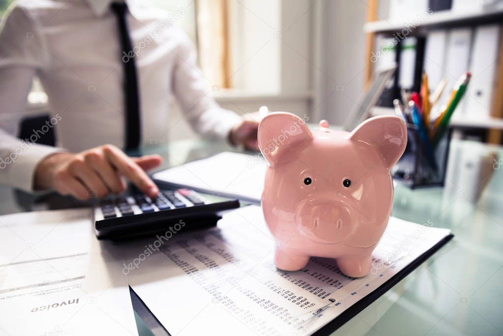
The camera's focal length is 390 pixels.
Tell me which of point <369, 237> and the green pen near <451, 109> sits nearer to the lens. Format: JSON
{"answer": "point <369, 237>"}
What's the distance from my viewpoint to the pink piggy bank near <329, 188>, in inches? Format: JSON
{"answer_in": 11.1}
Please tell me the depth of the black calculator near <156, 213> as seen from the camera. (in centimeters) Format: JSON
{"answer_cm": 35.0}
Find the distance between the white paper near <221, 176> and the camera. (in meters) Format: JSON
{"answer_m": 0.499}
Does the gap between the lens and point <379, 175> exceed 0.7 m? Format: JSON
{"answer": false}
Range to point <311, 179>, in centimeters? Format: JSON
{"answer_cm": 28.5}
